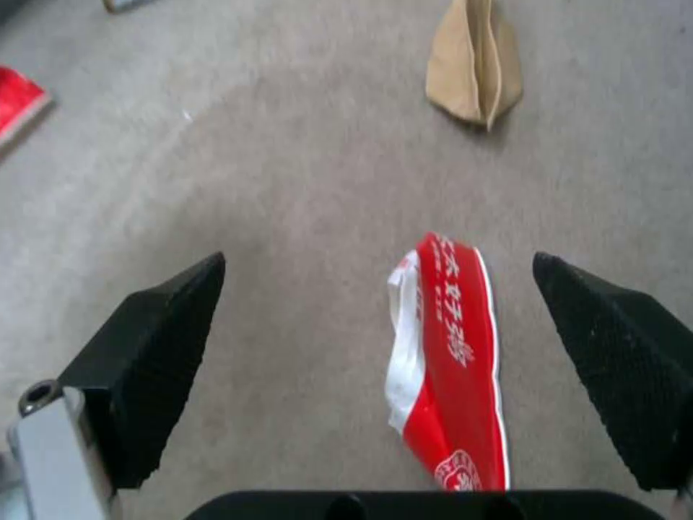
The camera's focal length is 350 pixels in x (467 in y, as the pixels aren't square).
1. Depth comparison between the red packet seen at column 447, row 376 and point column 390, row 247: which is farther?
point column 390, row 247
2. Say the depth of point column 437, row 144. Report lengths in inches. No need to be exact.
14 in
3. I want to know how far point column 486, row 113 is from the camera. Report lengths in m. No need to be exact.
0.34 m
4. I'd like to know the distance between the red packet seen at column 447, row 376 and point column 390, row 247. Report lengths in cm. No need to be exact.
11 cm
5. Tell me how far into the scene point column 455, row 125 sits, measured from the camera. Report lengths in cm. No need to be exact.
36 cm
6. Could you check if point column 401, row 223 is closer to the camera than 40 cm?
yep
